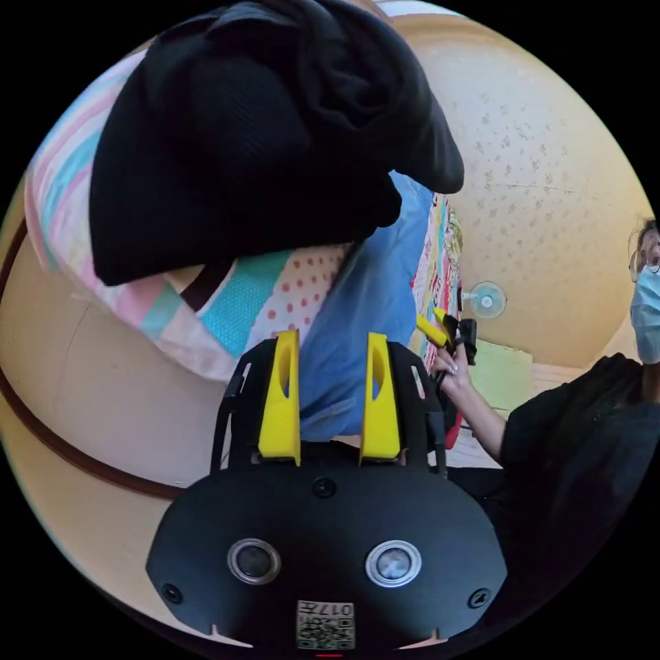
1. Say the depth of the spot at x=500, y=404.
1.84 m.
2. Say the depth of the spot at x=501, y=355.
2.07 m.
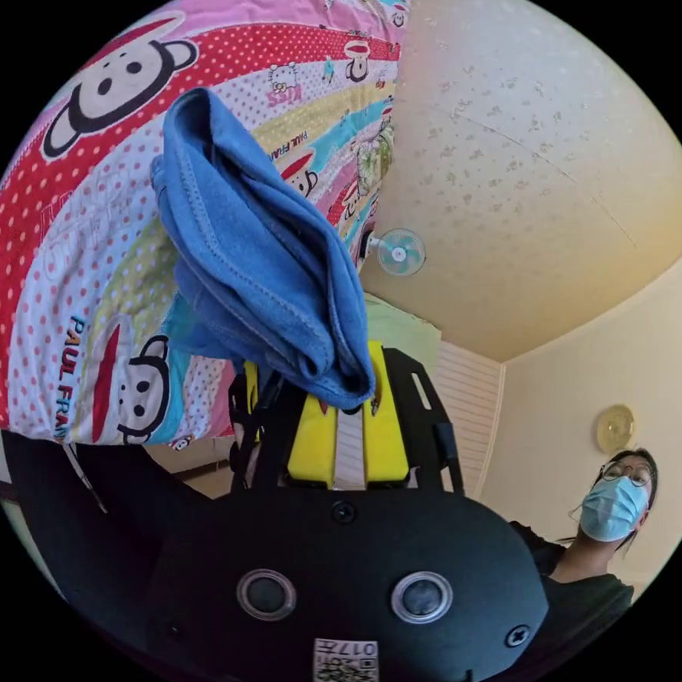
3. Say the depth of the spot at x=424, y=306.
2.44 m.
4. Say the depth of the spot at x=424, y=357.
2.50 m.
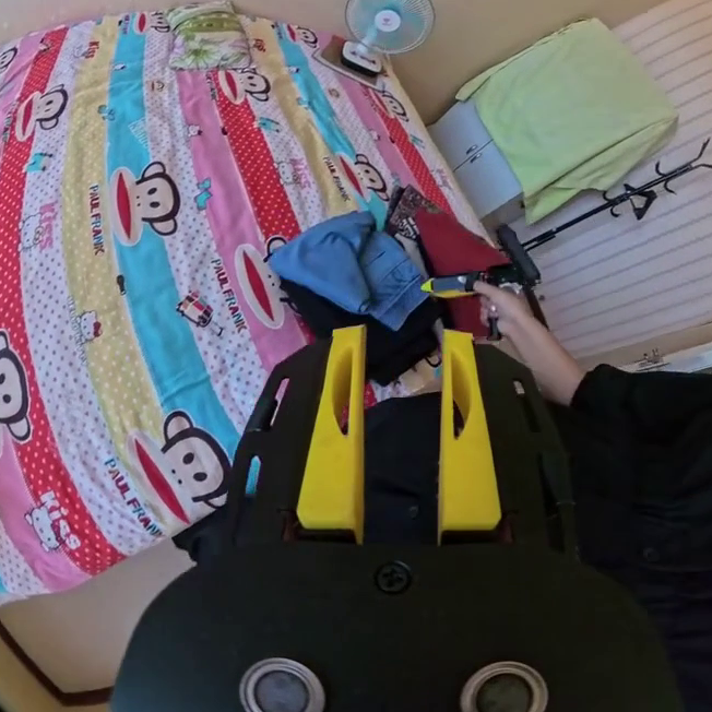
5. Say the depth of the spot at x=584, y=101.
1.08 m.
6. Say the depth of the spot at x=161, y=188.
0.60 m.
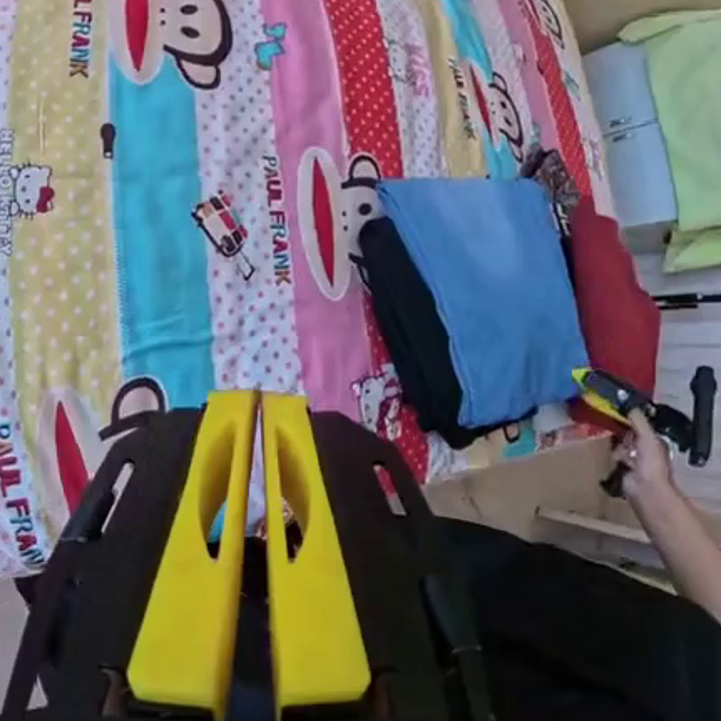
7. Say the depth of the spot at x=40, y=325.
0.41 m.
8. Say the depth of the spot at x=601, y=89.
1.92 m.
